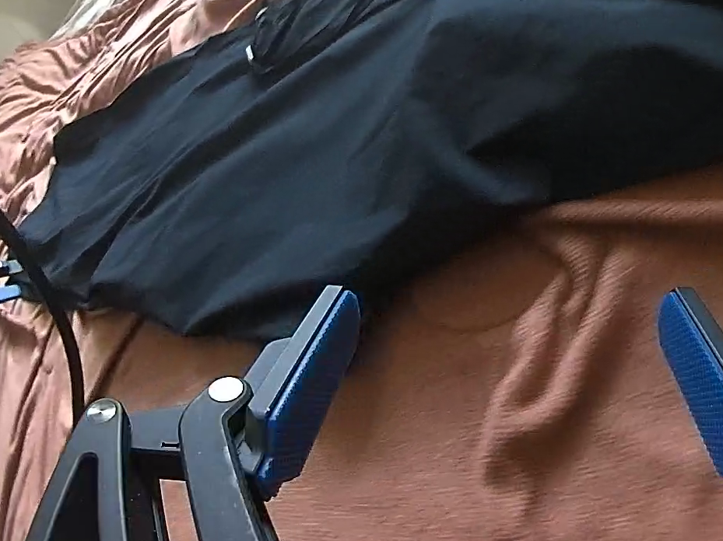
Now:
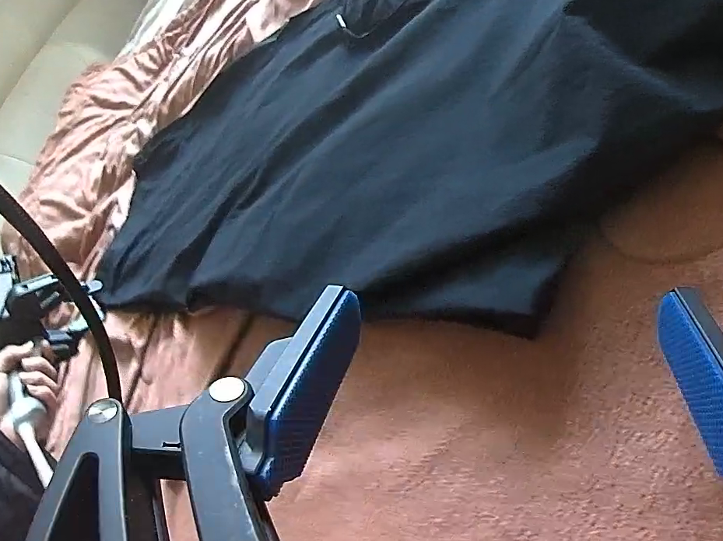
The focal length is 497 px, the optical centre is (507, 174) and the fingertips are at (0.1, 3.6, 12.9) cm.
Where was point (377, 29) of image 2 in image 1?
[279, 66]
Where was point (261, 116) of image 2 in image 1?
[169, 131]
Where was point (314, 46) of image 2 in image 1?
[224, 71]
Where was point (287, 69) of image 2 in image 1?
[197, 89]
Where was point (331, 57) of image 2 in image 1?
[236, 85]
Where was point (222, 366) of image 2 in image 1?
[110, 365]
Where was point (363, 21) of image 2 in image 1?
[269, 55]
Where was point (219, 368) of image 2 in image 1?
[107, 366]
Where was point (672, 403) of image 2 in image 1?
[447, 446]
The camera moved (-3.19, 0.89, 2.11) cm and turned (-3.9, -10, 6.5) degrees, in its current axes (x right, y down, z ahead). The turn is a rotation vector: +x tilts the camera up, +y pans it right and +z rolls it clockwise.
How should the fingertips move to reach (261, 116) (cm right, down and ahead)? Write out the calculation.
Same point in image 1: (169, 131)
Lens distortion: too large to triangulate
Depth ≈ 30.5 cm
Right of the camera ≈ -16.6 cm
Down from the camera ≈ -3.9 cm
From the fingertips = (right, down, depth) − fingertips = (-16.6, -3.9, 30.5) − (0.1, 3.6, 12.9) = (-16.7, -7.5, 17.6) cm
Between the fingers? no
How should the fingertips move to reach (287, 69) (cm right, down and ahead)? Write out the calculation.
Same point in image 1: (197, 89)
Lens distortion: too large to triangulate
Depth ≈ 32.0 cm
Right of the camera ≈ -15.5 cm
Down from the camera ≈ -7.4 cm
From the fingertips = (right, down, depth) − fingertips = (-15.5, -7.4, 32.0) − (0.1, 3.6, 12.9) = (-15.6, -11.0, 19.1) cm
Between the fingers? no
